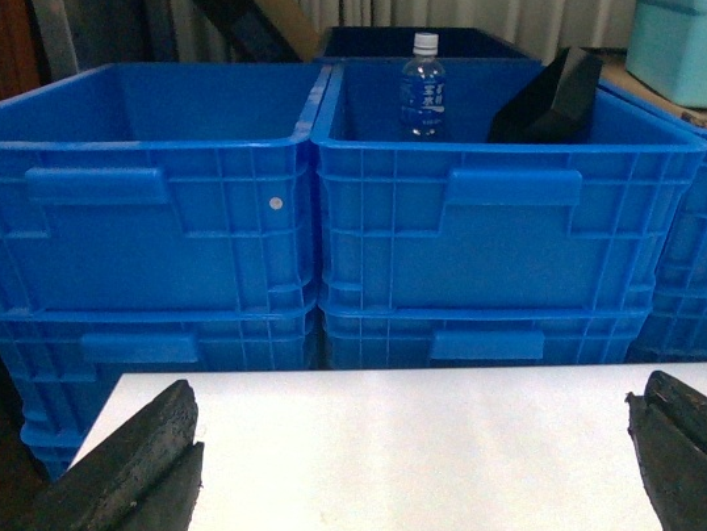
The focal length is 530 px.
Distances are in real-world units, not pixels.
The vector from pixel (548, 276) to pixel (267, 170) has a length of twenty-six centimetres.
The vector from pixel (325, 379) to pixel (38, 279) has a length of twenty-six centimetres.
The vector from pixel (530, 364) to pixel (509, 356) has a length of four centimetres.
